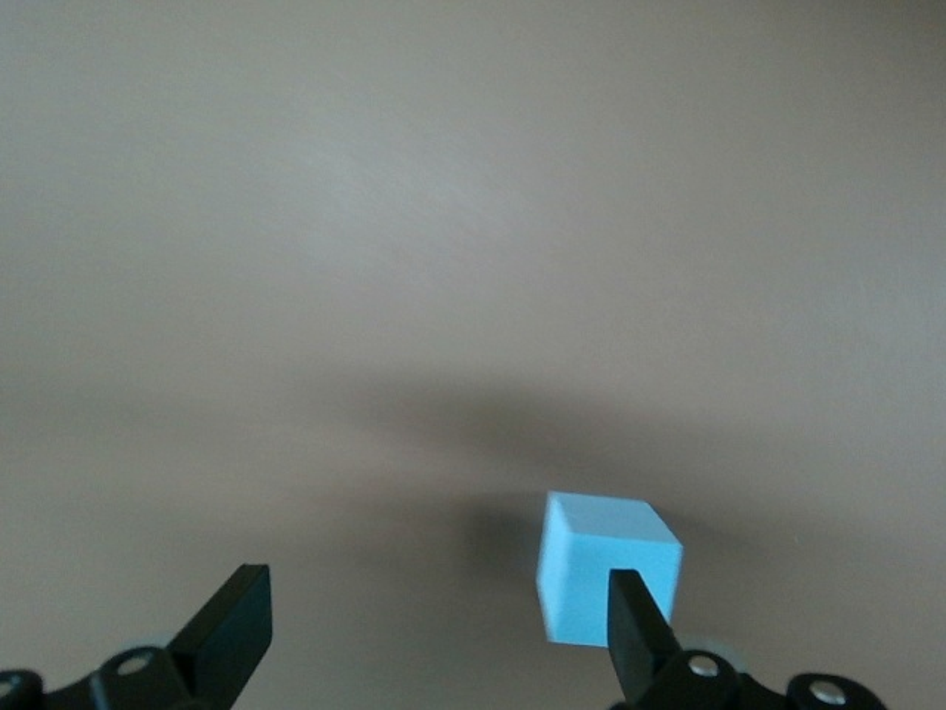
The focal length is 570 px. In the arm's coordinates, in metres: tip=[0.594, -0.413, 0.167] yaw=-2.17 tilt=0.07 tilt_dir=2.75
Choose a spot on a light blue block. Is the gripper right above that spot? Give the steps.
Light blue block: at (596, 536)
Where the gripper would land: (456, 420)
Error right in the image ~ 0.067 m
Error up in the image ~ -0.036 m
Image right, in the arm's axes = (cos(yaw), sin(yaw)) = (cos(-2.17), sin(-2.17)) = (-0.564, -0.826)
Image up, in the arm's axes = (-sin(yaw), cos(yaw)) = (0.826, -0.564)
Move = error right * image right + error up * image up = 0.067 * (-0.564, -0.826) + (-0.036) * (0.826, -0.564) = (-0.068, -0.035) m
Goal = tip + move = (0.594, -0.413) + (-0.068, -0.035) = (0.526, -0.448) m
Length of the move = sqrt((-0.068)**2 + (-0.035)**2) = 0.076 m
Lined up (within 0.02 m)? 0.076 >= 0.02, so no
